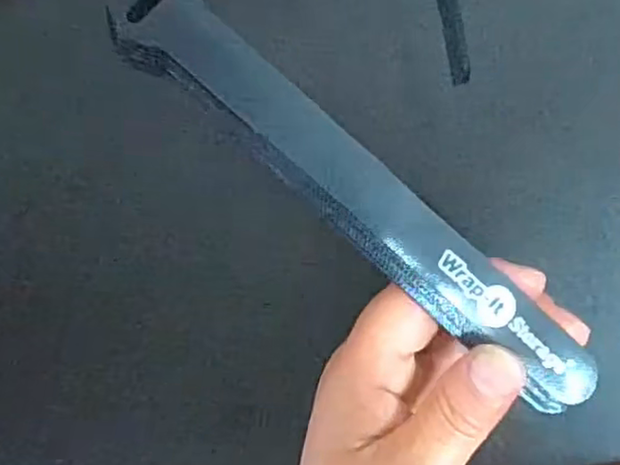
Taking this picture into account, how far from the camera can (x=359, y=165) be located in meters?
0.213

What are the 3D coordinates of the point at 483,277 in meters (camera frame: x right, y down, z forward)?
(0.058, 0.015, 0.214)

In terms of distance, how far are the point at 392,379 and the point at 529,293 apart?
57 millimetres

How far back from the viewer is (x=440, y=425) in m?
0.217

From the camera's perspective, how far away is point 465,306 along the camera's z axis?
21.3cm

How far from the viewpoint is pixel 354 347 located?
9.33 inches

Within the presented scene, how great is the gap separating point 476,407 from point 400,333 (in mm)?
36

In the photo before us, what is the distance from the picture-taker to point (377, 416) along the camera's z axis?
9.13 inches

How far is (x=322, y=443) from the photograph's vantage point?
23.9 cm

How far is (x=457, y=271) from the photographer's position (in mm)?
213

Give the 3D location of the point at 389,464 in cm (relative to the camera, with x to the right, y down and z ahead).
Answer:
(2.7, 7.7, 22.3)

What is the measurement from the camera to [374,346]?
234 millimetres

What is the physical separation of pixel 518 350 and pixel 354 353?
2.24 inches

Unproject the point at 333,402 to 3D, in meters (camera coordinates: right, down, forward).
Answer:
(0.009, 0.060, 0.237)

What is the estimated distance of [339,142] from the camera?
213 millimetres

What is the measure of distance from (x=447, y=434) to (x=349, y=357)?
4.3 centimetres
